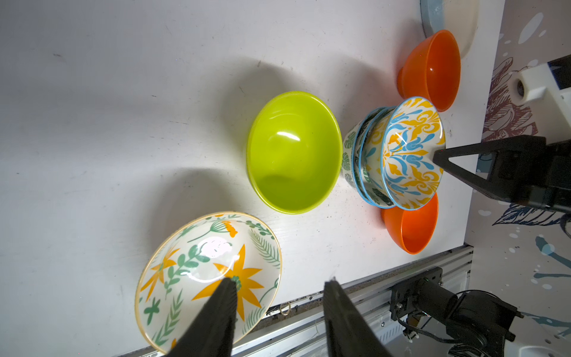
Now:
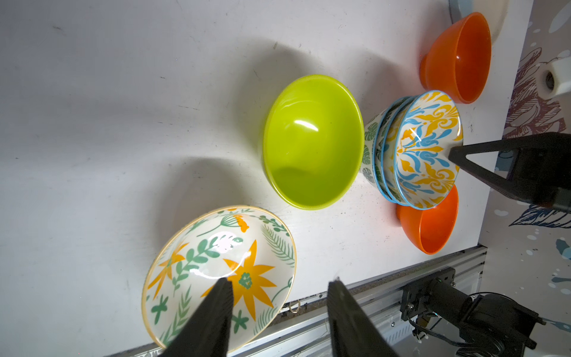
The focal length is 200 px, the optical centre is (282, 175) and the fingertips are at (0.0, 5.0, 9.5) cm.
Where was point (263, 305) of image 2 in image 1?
[252, 305]
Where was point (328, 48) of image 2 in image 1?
[309, 64]
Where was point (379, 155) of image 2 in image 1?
[357, 162]
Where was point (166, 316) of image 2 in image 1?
[158, 318]
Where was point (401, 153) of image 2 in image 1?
[389, 157]
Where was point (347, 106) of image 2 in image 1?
[326, 119]
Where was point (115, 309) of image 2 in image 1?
[110, 314]
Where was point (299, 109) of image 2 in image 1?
[281, 122]
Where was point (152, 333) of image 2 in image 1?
[145, 334]
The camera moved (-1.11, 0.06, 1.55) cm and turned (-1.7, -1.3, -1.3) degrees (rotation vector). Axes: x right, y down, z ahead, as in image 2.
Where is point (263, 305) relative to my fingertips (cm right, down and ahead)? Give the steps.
In image 1: (252, 305)
Lens distortion: small
With the camera's turn undone = (252, 305) rotated by (1.7, 1.3, 1.3) degrees = (254, 296)
Disparity in x = 254 - 263 = -9 px, too small to triangulate
Depth ≈ 19.2 cm
Right of the camera ≈ -1.8 cm
Down from the camera ≈ 11.7 cm
Offset = (right, down, depth) - fingertips = (-1.8, 11.7, 19.2) - (0.0, 5.0, 9.5) = (-1.8, 6.7, 9.7) cm
Would the fingertips close on that exact spot? no
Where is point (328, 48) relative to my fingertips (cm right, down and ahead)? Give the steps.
In image 1: (309, 64)
Lens distortion: small, but non-square pixels can throw off triangulation
Depth ≈ 23.0 cm
Right of the camera ≈ 5.3 cm
Down from the camera ≈ -13.6 cm
Offset = (right, down, depth) - fingertips = (5.3, -13.6, 23.0) - (0.0, 5.0, 9.5) = (5.3, -18.6, 13.5) cm
Would the fingertips close on that exact spot? no
